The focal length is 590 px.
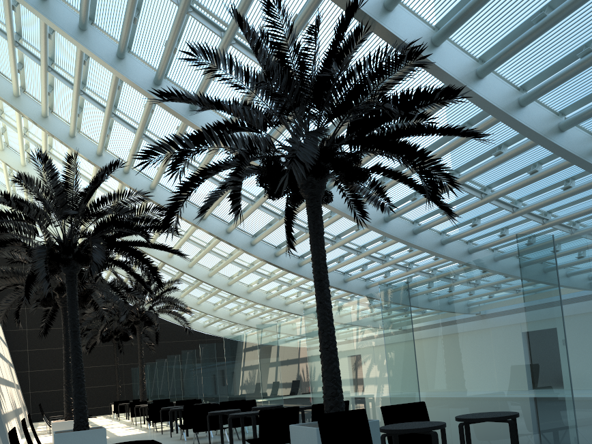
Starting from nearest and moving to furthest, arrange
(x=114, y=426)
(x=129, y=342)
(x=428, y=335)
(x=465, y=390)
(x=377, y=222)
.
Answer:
(x=465, y=390)
(x=428, y=335)
(x=377, y=222)
(x=114, y=426)
(x=129, y=342)

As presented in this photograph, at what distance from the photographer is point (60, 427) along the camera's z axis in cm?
1695

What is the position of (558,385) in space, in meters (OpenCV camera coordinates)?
(2.74, 1.68, 5.93)

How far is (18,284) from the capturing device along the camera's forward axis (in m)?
18.1

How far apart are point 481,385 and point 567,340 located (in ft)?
4.94

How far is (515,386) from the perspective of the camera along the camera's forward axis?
6.72 metres

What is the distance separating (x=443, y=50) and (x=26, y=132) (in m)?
17.3

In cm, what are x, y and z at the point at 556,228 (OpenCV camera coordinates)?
(646, 17, 1478)

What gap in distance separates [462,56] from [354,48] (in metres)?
1.92

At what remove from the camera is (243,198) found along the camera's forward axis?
18.4m

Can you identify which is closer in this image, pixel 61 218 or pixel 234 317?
pixel 61 218

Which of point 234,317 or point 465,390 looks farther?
point 234,317

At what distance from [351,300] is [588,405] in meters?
5.18

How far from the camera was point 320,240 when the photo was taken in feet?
30.0

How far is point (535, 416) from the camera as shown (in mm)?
6406

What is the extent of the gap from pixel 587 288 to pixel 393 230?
10490mm

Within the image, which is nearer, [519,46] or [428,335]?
[428,335]

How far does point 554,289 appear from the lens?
6229mm

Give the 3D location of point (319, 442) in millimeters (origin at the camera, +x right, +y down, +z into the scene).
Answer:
(314, 2981, 7711)

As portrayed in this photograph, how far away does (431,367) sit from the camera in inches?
325

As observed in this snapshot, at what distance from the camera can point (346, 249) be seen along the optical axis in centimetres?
1932

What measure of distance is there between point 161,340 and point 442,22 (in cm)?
3111

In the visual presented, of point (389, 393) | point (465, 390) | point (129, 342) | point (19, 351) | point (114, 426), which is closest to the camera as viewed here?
point (465, 390)
